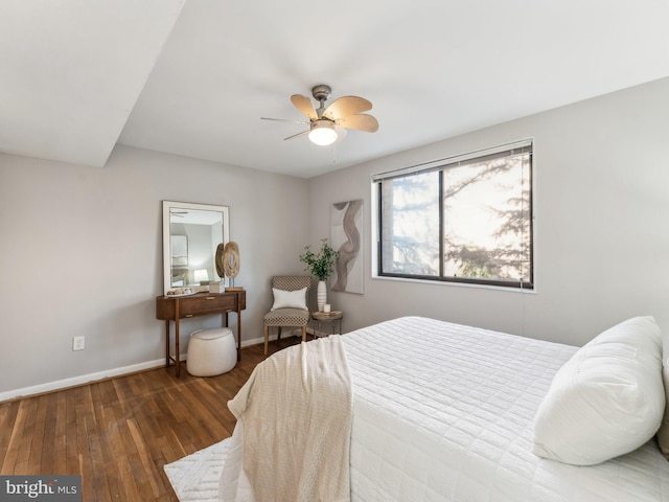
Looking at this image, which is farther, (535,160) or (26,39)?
(535,160)

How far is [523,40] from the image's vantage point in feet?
5.55

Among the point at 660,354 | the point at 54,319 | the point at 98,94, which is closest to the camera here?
the point at 660,354

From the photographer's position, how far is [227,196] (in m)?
4.04

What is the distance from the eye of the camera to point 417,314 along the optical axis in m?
3.44

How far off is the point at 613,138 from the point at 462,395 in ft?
7.23

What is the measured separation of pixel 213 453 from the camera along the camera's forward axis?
2.03m

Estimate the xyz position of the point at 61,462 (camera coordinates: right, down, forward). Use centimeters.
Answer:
(-167, 129, 192)

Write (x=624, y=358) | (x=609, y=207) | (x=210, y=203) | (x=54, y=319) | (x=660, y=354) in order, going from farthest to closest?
(x=210, y=203) → (x=54, y=319) → (x=609, y=207) → (x=660, y=354) → (x=624, y=358)

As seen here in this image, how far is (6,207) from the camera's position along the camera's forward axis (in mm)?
2777

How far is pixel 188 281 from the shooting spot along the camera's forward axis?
3656 millimetres

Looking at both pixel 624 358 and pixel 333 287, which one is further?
pixel 333 287

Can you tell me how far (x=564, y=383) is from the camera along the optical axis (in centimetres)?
102

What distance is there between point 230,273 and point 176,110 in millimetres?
1898

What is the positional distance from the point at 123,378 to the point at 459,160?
405 centimetres

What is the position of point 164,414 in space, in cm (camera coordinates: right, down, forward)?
(-135, 130, 251)

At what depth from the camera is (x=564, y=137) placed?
8.01 ft

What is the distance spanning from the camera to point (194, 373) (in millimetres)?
3246

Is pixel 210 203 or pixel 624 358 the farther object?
pixel 210 203

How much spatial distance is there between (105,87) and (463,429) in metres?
2.33

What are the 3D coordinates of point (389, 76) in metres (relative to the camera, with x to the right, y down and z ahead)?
(0.36, -1.13, 2.04)

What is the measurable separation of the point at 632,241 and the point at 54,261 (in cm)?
479

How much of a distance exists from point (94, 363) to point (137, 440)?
4.88 ft
